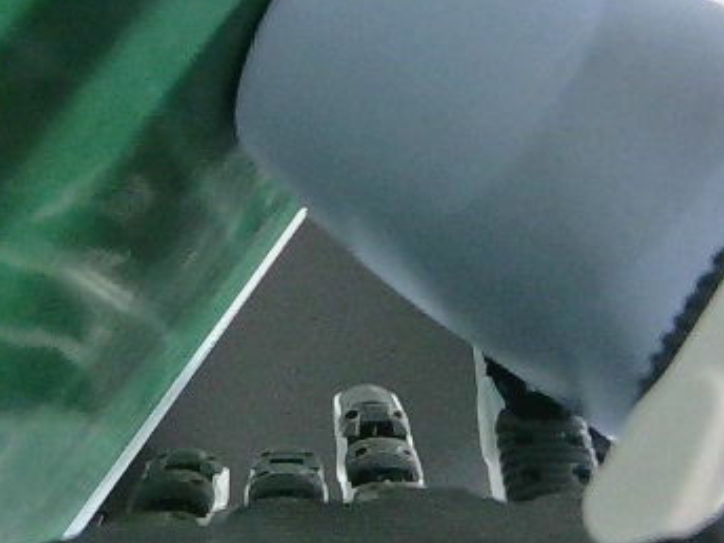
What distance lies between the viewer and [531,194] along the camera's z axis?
130 millimetres

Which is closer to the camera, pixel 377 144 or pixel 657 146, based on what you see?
pixel 657 146

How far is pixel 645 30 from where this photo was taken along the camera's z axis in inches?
5.09

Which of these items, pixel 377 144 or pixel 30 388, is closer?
pixel 377 144

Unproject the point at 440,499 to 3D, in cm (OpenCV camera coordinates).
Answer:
(0.8, 2.5, 10.7)

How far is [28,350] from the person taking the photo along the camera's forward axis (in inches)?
6.27

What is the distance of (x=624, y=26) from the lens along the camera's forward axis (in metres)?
0.130

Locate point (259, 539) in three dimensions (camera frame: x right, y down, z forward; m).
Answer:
(-0.010, 0.026, 0.096)

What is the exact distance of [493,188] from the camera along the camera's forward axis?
5.22 inches

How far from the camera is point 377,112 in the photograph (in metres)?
0.143

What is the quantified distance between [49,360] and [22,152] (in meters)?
0.062

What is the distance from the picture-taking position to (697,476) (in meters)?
0.077

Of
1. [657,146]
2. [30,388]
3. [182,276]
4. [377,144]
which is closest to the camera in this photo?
[657,146]

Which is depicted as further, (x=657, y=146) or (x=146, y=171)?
(x=146, y=171)

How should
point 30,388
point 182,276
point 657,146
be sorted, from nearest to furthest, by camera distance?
point 657,146
point 30,388
point 182,276

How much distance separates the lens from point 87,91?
0.124 metres

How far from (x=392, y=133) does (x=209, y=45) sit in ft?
0.107

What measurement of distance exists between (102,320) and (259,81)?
2.25 inches

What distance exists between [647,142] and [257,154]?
73mm

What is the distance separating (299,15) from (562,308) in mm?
61

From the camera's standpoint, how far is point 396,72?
14.1 cm

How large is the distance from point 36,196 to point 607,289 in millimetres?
76

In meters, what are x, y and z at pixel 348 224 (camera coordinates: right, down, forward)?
(-0.002, -0.008, 0.157)
